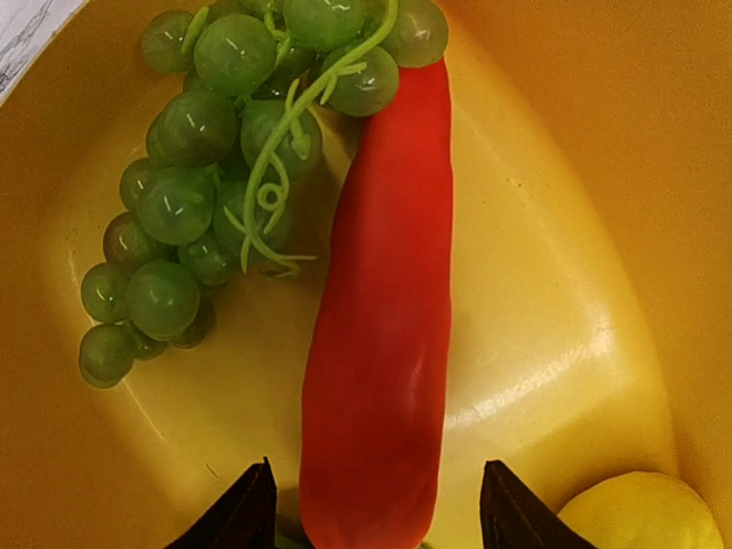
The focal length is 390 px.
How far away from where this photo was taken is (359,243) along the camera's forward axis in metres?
0.092

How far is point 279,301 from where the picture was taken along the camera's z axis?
0.401 feet

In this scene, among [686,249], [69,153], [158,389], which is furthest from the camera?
[158,389]

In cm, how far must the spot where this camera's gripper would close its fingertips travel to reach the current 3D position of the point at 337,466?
1.2

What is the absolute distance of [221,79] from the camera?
7.1 centimetres

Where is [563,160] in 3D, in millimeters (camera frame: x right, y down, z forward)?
(57, -37, 103)

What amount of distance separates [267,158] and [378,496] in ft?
0.281

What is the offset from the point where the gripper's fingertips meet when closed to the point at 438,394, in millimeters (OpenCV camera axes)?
(16, -24, 4)

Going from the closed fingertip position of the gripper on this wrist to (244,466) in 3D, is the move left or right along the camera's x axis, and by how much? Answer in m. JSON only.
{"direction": "left", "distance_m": 0.051}

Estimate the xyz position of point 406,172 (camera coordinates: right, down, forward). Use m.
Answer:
(0.008, -0.027, 0.091)

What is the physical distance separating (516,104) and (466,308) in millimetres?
66

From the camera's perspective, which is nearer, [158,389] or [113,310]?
[113,310]

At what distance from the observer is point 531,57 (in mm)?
84

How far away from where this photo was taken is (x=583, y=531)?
102mm

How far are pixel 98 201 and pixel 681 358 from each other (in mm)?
209

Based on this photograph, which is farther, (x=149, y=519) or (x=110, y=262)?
(x=149, y=519)

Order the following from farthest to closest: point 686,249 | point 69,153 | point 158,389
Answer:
point 158,389 → point 69,153 → point 686,249

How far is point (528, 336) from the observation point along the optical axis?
12.1 centimetres

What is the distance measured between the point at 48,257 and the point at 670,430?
0.256 m

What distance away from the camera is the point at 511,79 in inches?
3.88

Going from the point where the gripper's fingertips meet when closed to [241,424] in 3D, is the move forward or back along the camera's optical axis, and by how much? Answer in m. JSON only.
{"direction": "forward", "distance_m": 0.037}

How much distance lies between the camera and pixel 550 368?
0.401 feet

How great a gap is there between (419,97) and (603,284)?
8.4cm

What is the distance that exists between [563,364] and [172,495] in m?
0.160

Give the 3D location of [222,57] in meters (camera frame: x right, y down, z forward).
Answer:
(-0.032, -0.047, 0.068)

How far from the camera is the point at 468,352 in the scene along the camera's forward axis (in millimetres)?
123

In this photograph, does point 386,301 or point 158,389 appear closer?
point 386,301
